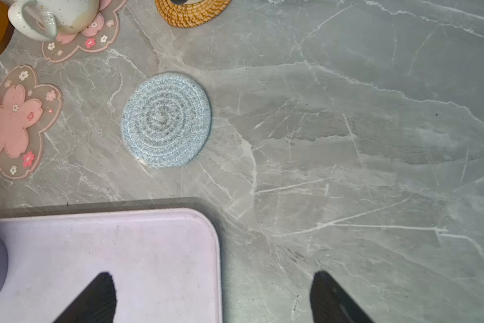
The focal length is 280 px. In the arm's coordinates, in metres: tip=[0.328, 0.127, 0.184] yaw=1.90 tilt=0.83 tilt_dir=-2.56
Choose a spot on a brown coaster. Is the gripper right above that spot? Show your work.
Brown coaster: pixel (181, 16)
Where the gripper would land: (258, 250)
Gap right in the image ≈ -0.080 m
Gap up in the image ≈ 0.252 m
Image right, in the arm's axes = (cos(yaw), sin(yaw)) = (cos(1.90), sin(1.90)) = (-0.323, 0.946)
Image up, in the arm's axes = (-sin(yaw), cos(yaw)) = (-0.946, -0.323)
Move = gap right × image right + gap up × image up = -0.080 × (-0.323, 0.946) + 0.252 × (-0.946, -0.323) = (-0.213, -0.157) m
Target = tip + move = (0.328, 0.127) + (-0.213, -0.157) = (0.115, -0.030) m
Distance to move = √((-0.213)² + (-0.157)²) = 0.265 m
Lined up (within 0.02 m)? 0.265 ≥ 0.02, so no
